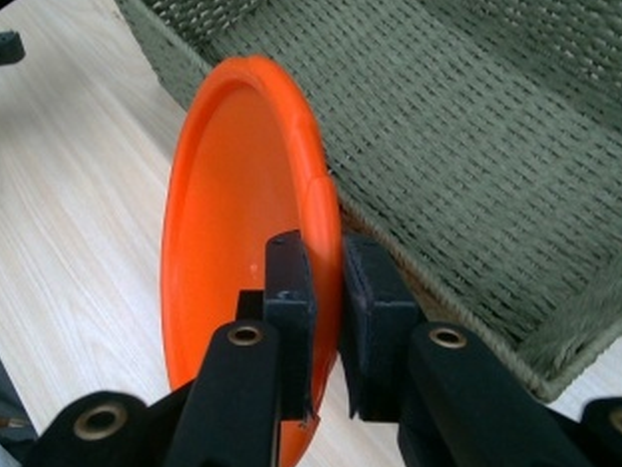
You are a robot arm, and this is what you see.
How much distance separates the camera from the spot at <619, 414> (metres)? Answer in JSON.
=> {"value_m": 0.058}
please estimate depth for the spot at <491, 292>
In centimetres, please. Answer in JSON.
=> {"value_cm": 31.2}
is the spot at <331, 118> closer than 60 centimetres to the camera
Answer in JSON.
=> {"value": true}
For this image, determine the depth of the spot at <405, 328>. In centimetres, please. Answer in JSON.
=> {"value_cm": 7.5}
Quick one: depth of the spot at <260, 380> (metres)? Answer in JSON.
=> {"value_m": 0.060}
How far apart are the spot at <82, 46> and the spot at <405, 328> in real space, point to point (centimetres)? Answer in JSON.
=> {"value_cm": 49.6}
